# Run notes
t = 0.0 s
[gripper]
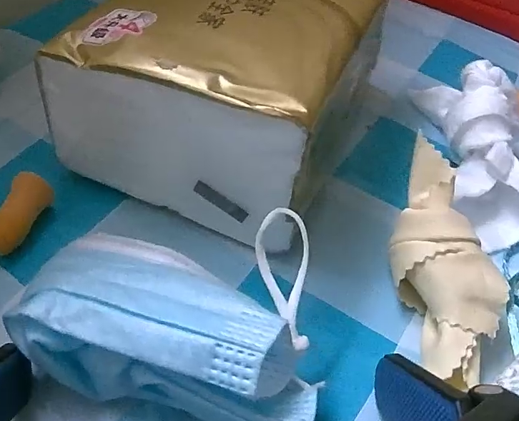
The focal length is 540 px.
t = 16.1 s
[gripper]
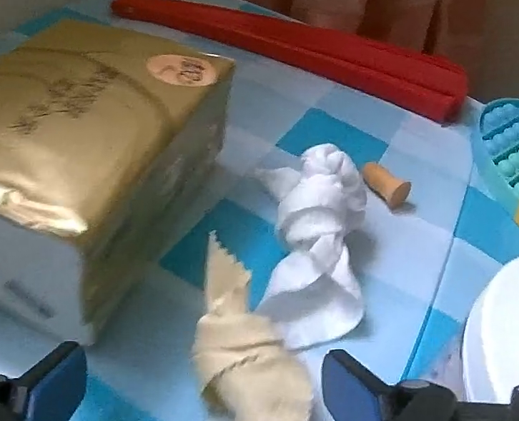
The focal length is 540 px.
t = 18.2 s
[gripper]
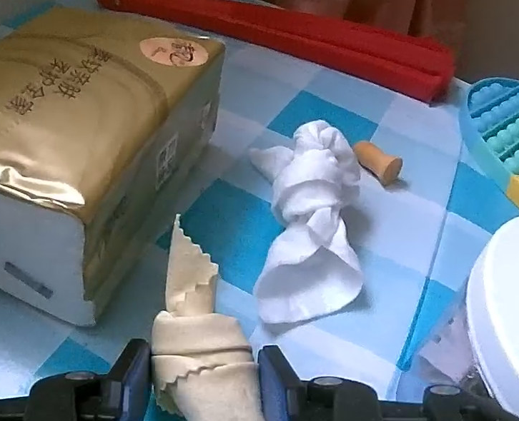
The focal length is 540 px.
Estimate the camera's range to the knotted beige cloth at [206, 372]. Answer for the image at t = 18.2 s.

13.4 centimeters

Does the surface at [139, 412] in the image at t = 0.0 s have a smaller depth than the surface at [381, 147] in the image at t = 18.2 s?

yes

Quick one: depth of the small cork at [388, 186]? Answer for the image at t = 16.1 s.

27.2 centimeters

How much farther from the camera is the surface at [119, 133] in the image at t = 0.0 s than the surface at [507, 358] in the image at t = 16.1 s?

3.9 centimeters

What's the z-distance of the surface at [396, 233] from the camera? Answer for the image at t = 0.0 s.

17.5 centimeters

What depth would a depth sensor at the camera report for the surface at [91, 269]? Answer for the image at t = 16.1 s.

15.2 centimeters

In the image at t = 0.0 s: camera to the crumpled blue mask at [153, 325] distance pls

11.8 centimeters

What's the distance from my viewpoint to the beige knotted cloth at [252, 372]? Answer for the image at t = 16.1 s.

16.3 centimeters

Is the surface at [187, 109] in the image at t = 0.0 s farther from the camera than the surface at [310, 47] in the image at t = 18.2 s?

no

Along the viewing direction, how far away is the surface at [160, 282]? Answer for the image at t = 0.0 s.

12.9 centimeters

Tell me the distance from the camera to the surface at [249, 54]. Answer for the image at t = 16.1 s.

36.9 centimeters

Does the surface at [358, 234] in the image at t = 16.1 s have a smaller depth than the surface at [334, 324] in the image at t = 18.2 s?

no

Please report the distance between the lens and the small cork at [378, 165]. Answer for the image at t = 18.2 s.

27.5 centimeters

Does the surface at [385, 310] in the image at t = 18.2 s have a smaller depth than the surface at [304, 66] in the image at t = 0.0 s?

no

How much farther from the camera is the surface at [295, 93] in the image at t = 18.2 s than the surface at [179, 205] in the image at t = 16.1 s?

10.6 centimeters

